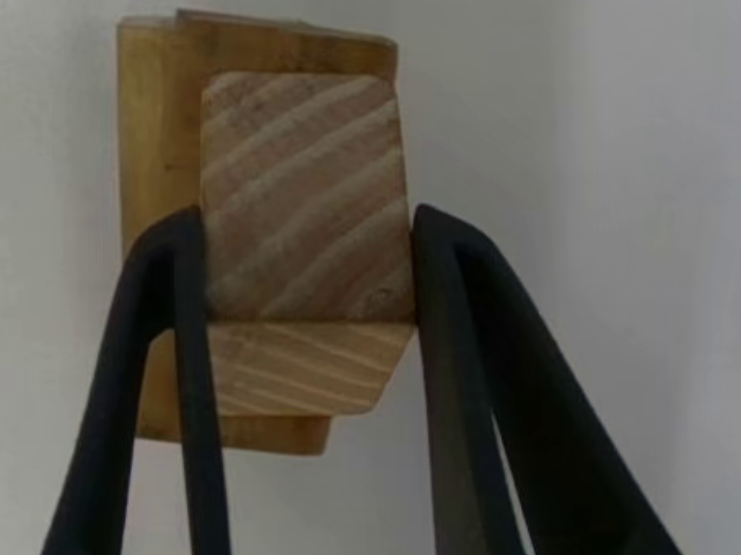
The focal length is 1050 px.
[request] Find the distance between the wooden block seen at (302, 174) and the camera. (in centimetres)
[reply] 12.3 cm
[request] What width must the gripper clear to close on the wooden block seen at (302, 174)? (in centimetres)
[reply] 2.4 cm
